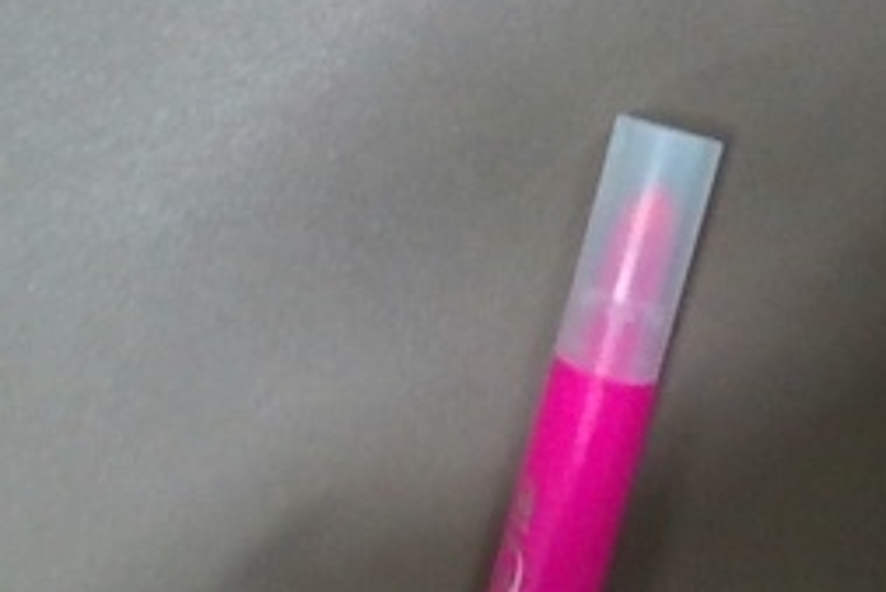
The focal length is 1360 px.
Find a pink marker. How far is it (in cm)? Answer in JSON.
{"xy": [558, 583], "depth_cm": 18.8}
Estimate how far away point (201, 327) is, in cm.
19.1
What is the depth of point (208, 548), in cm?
19.3
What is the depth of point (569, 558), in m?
0.187
